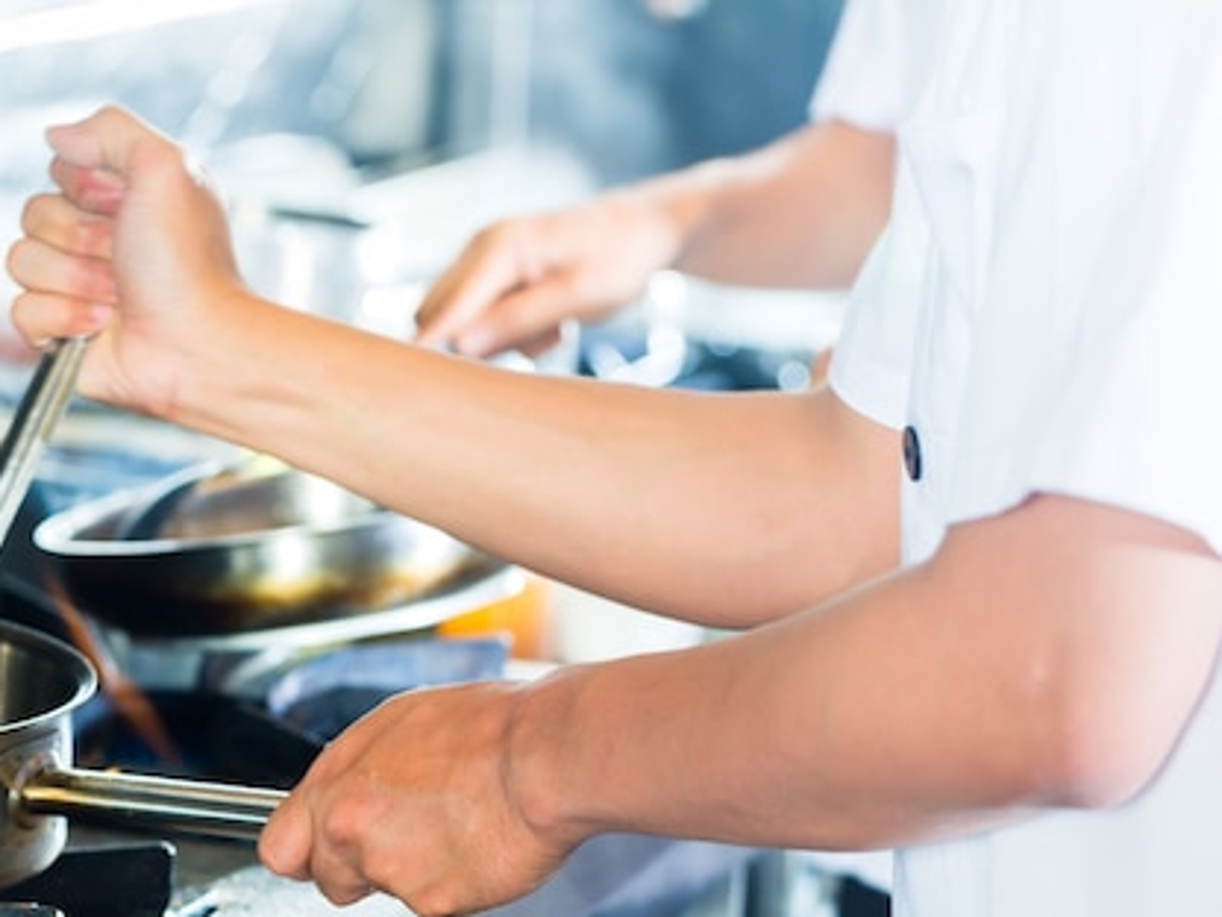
Estimate the real-world distance between point (x=333, y=404) and the saucepan handle seen at (x=151, y=800). Use a full sentence.

Between point (x=333, y=404) and the saucepan handle seen at (x=151, y=800), the distance is 0.19 meters.

Distance from camera to the saucepan handle: does it exceed 0.8 meters?

yes

How far away does point (x=136, y=198) sit from the point where this was shot? Use a full sentence.

The scene depth at point (x=136, y=198) is 1.58 meters.

I'd like the distance from the camera to point (x=862, y=753). Use a full sentence.

The camera is separated from point (x=862, y=753) by 1.33 meters.

how far away is point (x=333, y=404) from the camera in this shot
Use a full sentence.

From where the picture was taken, point (x=333, y=404) is about 1.58 meters away.

How far apart are point (x=136, y=198) and point (x=456, y=886) in real space, point to point? Tell me briefly.

Straight-line distance, point (x=136, y=198) to point (x=456, y=886): 0.30 meters.

